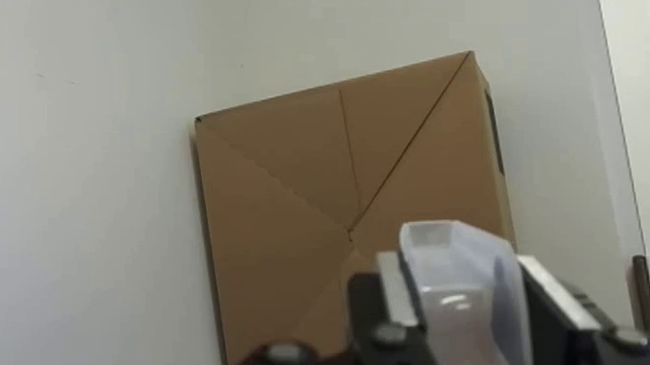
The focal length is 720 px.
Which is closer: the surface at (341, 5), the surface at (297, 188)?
The surface at (297, 188)

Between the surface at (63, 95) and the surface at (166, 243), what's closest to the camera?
The surface at (63, 95)

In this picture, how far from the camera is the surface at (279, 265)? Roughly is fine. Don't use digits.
One hundred forty-one centimetres

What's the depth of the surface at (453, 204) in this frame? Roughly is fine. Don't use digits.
One hundred thirty-one centimetres

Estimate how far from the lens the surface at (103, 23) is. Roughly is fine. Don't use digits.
One hundred twenty-eight centimetres

